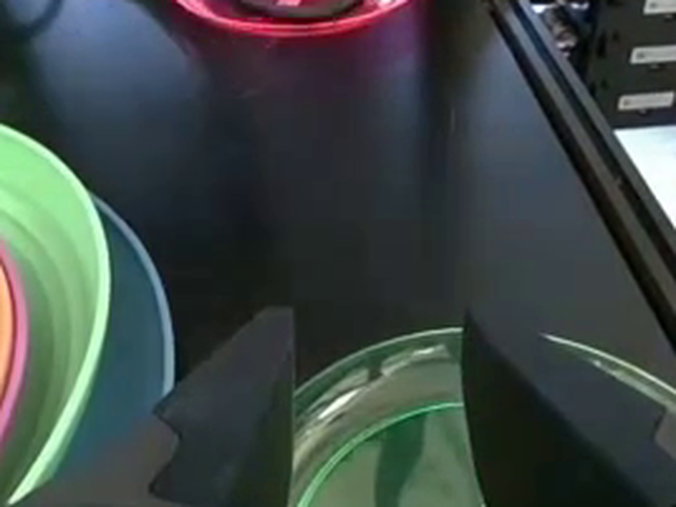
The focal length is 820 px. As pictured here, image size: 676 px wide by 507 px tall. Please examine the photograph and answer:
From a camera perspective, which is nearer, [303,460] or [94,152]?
[303,460]

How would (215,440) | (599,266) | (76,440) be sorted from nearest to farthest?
(215,440) → (76,440) → (599,266)

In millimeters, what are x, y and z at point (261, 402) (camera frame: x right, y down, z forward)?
(-7, 14, 76)

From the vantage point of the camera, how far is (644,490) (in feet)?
0.208

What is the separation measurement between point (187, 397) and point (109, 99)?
35.5 centimetres

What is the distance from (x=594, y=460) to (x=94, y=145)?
0.341m

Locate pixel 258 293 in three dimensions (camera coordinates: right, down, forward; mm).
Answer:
(-31, 15, 310)

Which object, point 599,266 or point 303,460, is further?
point 599,266

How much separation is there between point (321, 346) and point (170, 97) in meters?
0.178

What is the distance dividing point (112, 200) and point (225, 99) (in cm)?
8.9

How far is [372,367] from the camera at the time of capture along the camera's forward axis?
0.870ft

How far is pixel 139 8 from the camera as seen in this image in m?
0.474

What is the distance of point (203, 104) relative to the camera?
1.314ft

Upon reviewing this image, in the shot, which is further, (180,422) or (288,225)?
(288,225)

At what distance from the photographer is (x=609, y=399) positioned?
7.9 cm

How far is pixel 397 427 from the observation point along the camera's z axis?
0.265 meters

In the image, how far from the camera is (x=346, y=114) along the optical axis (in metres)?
0.395

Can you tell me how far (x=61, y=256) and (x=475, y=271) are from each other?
0.501 feet

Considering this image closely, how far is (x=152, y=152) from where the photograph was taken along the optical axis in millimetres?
373

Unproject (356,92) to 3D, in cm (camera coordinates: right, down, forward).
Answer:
(0.9, -8.1, 40.8)

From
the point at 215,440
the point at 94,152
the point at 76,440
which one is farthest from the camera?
the point at 94,152

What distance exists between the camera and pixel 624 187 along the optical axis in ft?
1.174
